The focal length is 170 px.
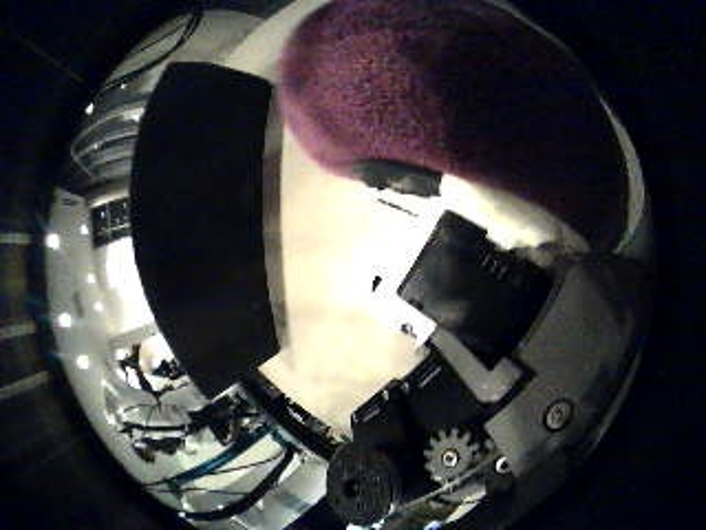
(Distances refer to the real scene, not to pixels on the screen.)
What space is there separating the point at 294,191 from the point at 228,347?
19.5 centimetres

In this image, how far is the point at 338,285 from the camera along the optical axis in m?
0.14

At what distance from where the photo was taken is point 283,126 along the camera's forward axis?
13.5cm

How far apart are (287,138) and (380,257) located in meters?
0.15

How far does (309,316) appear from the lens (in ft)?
0.57

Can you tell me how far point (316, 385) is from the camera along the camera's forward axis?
214mm

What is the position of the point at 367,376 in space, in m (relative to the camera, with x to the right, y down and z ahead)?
(0.017, 0.120, 0.151)

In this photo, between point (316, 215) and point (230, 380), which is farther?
point (230, 380)

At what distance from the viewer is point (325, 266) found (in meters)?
0.14

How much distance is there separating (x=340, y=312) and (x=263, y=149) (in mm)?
196

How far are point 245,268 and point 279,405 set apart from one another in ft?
1.52

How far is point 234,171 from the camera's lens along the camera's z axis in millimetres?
131

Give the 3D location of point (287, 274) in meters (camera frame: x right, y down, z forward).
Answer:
(-0.070, 0.015, 0.177)

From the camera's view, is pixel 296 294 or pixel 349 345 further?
pixel 296 294

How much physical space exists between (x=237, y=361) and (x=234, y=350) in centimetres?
1.9

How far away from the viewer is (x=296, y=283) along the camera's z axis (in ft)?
0.56

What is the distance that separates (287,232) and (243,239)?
5.3 cm

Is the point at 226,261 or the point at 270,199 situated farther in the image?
the point at 270,199

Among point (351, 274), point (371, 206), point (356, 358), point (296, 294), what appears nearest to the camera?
point (371, 206)

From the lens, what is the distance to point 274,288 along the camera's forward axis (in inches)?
7.86

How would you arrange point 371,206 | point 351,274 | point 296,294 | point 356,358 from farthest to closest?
point 296,294
point 356,358
point 351,274
point 371,206

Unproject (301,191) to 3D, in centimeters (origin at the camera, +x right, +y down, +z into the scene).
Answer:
(-4.5, -6.4, 14.1)

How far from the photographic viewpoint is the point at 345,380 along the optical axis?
0.17 metres
